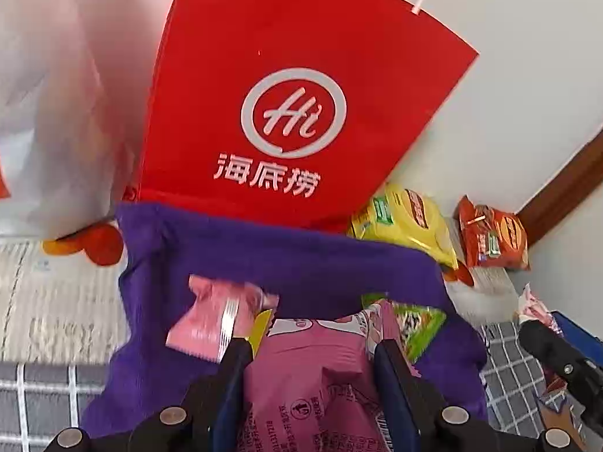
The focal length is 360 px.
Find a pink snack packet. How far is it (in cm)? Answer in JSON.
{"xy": [224, 311], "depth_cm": 24.9}
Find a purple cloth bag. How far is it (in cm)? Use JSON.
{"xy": [320, 274], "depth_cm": 37.6}
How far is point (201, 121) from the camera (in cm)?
25.1
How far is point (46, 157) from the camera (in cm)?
19.2
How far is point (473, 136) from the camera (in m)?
0.46
